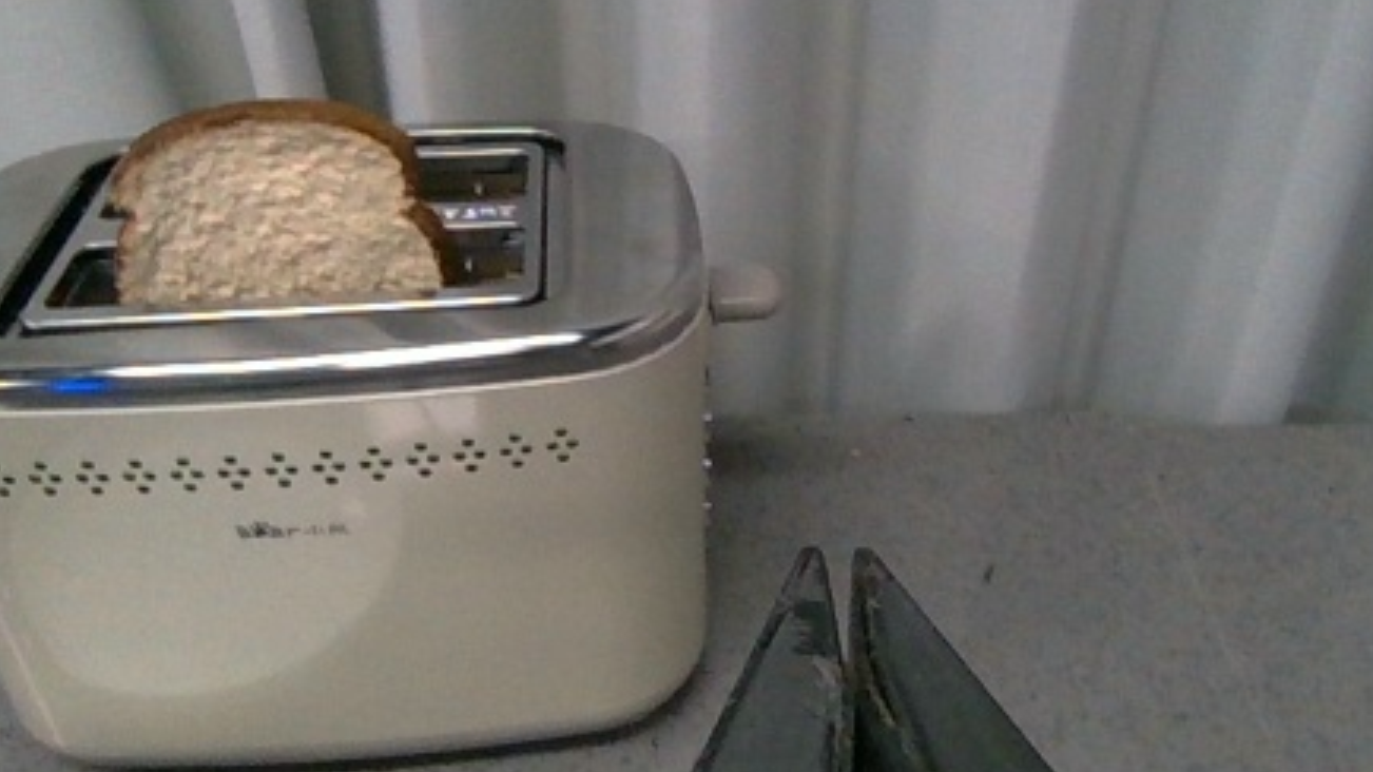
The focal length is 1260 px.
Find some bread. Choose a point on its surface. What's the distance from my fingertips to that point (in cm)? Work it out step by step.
Where the fingertips would meet: pixel (800, 583), depth ≈ 10.0 cm
Bread: pixel (251, 197), depth ≈ 38.0 cm
Forward = object depth − fingertip depth = 38.0 − 10.0 = 28.0 cm
Right of the fingertips ≈ -14.4 cm
Down from the fingertips ≈ -5.3 cm
Distance = √(forward² + right² + down²) = √(28.0² + (-14.4)² + (-5.3)²) = 31.9 cm
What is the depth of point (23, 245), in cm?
39.8
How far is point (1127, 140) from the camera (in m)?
0.575
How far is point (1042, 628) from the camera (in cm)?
50.2
